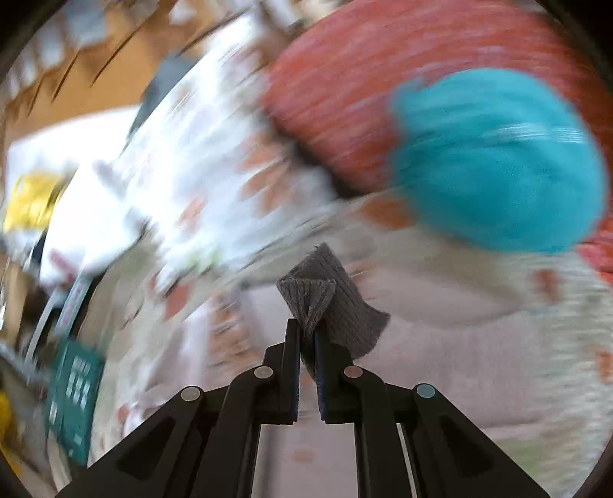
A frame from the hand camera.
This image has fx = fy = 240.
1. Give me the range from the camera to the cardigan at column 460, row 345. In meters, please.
0.241 meters
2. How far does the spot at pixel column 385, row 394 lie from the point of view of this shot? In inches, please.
2.6 inches
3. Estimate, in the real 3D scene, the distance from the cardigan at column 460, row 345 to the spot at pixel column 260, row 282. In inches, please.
13.4 inches
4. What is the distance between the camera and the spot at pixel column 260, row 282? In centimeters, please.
42.4 centimeters
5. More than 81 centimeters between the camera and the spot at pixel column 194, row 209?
nope
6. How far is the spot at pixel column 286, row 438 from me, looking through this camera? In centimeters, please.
23.9 centimeters
